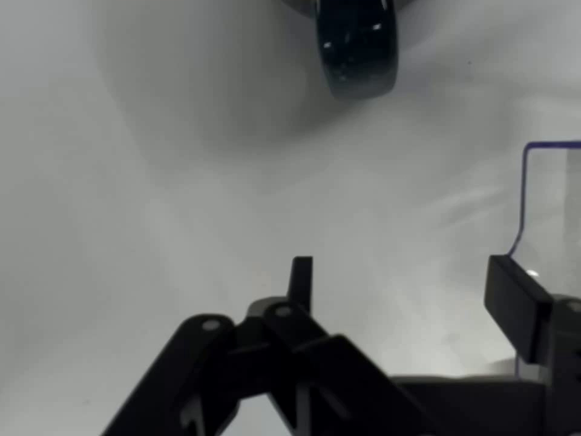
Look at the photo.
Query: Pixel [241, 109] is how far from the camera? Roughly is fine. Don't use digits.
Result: Twenty-two centimetres.
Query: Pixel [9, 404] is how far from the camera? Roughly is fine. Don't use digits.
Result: Twenty-eight centimetres.
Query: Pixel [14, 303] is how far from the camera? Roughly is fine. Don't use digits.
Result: Twenty-seven centimetres.
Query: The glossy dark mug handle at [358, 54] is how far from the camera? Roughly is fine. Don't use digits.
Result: Fourteen centimetres.
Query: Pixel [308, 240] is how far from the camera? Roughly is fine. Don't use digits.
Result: Twenty-three centimetres.
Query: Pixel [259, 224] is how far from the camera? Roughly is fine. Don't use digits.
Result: Twenty-three centimetres.
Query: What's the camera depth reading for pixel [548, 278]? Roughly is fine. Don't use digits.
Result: Twenty-one centimetres.
